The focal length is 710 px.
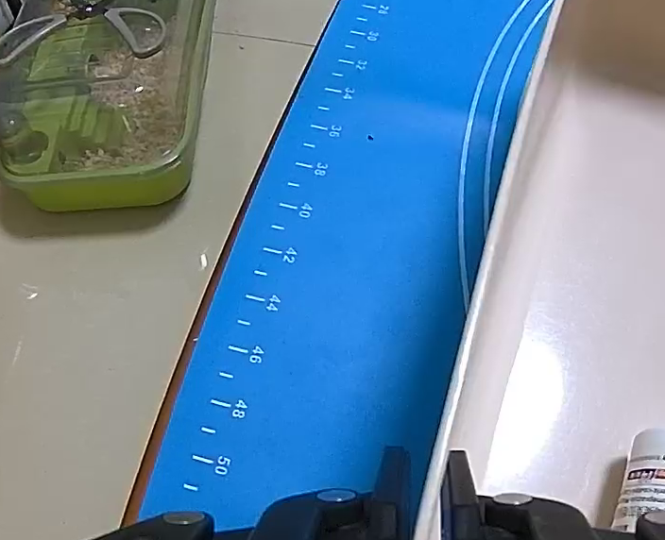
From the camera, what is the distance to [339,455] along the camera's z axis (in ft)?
0.732

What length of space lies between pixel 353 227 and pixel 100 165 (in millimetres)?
569

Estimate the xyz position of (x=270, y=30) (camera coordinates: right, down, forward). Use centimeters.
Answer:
(-9.5, -34.2, 97.2)

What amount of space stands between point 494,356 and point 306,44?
0.810m

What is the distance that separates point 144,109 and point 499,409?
2.026 feet

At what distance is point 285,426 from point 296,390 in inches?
0.51

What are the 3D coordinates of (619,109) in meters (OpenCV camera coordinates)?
(0.125, -0.072, 0.289)

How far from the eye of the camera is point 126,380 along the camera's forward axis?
2.376 ft

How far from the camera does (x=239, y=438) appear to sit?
0.741ft

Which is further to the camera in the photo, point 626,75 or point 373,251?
point 626,75

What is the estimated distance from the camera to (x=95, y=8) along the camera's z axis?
28.47 inches

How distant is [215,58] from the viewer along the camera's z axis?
0.947 meters

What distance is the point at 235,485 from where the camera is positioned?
8.59 inches

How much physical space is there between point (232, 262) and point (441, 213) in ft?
0.268

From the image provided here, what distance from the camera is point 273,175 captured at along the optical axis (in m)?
0.279

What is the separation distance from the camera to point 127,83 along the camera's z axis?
723 millimetres

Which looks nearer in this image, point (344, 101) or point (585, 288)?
point (585, 288)

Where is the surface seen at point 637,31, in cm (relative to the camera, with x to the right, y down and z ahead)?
(13.1, -10.7, 27.8)

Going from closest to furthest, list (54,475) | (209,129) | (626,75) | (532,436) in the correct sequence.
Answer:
(532,436) < (626,75) < (54,475) < (209,129)

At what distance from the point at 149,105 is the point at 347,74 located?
0.489 metres

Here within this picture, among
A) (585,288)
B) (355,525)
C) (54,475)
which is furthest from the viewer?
(54,475)

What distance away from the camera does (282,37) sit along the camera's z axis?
3.165 feet

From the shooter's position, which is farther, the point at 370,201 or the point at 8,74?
the point at 8,74
